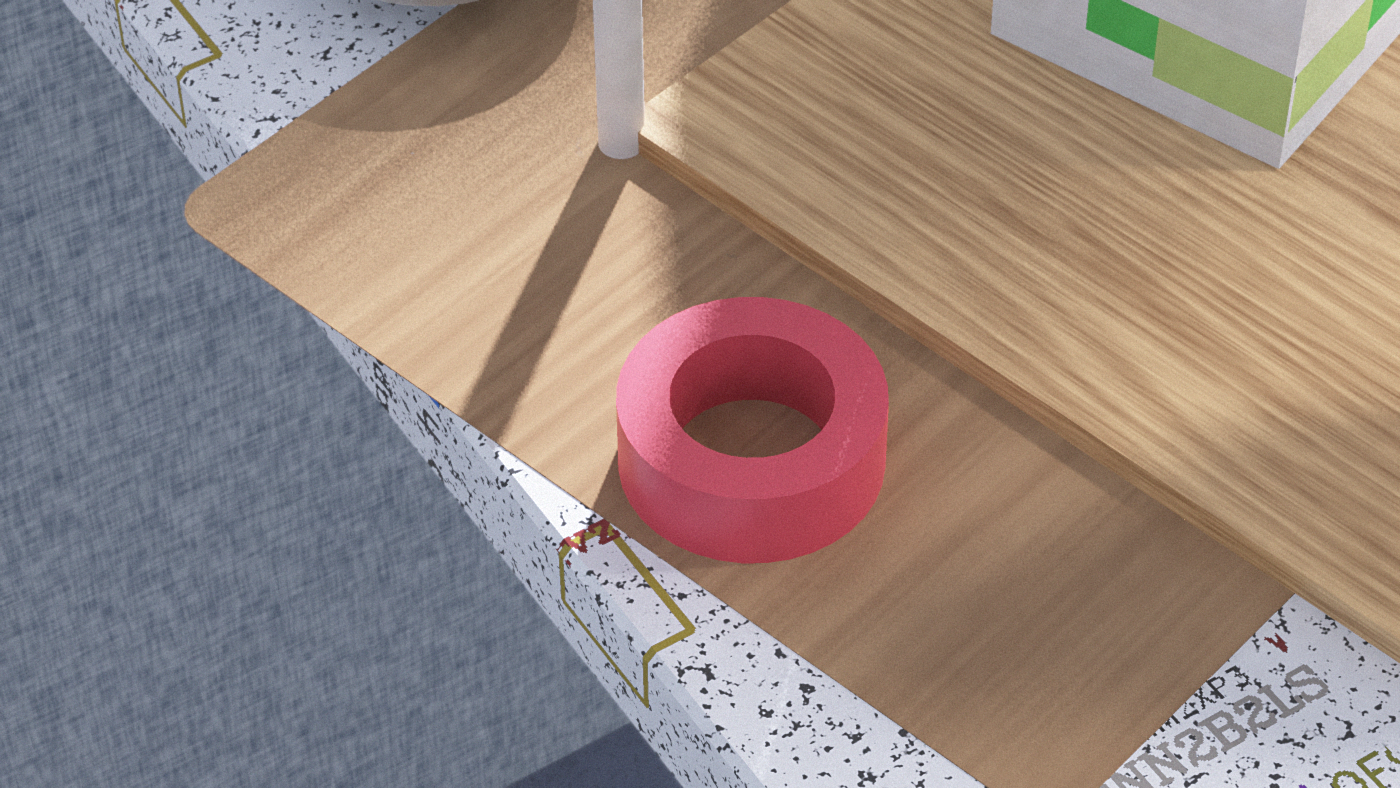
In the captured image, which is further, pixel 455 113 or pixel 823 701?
pixel 455 113

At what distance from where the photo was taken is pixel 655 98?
0.735 metres

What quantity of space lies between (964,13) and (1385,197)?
0.102 metres

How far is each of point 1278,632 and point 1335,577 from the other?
0.015 meters

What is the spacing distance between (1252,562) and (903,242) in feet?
0.338

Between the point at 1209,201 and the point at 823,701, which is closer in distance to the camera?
the point at 823,701

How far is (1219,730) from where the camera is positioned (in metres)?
0.630

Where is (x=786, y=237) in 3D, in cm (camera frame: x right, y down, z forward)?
(1.8, -3.2, 71.0)

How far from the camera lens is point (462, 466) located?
2.270ft

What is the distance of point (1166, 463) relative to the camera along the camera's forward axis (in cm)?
66.5

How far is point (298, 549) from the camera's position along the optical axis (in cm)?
152.9

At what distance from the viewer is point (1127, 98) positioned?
734mm

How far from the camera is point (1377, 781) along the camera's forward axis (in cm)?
62.2

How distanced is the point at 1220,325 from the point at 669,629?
13.2 cm

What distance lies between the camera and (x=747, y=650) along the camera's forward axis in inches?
25.33

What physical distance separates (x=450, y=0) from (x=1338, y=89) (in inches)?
7.55

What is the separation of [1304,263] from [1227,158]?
0.033m

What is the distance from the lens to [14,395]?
1.364 metres

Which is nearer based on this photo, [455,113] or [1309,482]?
[1309,482]

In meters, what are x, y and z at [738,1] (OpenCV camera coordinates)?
(0.009, -0.088, 0.766)

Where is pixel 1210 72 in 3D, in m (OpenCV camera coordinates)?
(0.106, -0.067, 0.713)
